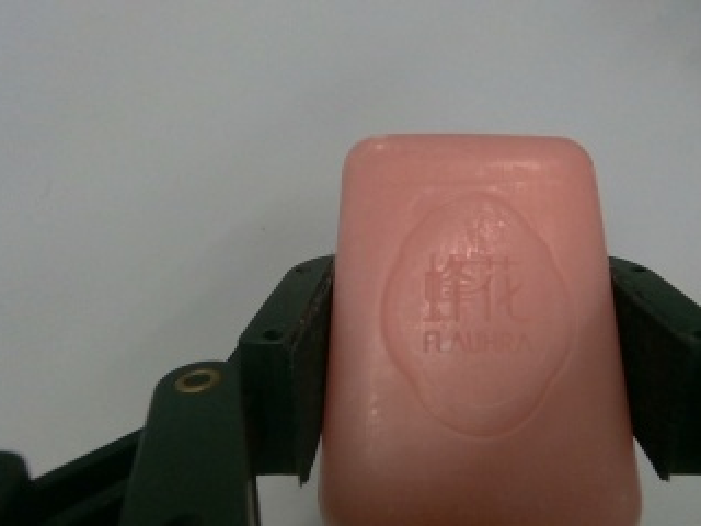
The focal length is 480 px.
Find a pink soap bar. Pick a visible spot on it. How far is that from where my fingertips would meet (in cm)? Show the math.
Where the fingertips would meet: pixel (454, 294), depth ≈ 11.4 cm
Pink soap bar: pixel (476, 421), depth ≈ 7.1 cm
Forward = object depth - fingertip depth = 7.1 - 11.4 = -4.3 cm
Right of the fingertips ≈ 0.0 cm
Down from the fingertips ≈ 1.6 cm
Total distance = sqrt(forward^2 + right^2 + down^2) = sqrt((-4.3)^2 + 0.0^2 + 1.6^2) = 4.6 cm
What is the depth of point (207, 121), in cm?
18.6
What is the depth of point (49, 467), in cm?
13.5
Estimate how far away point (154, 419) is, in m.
0.058
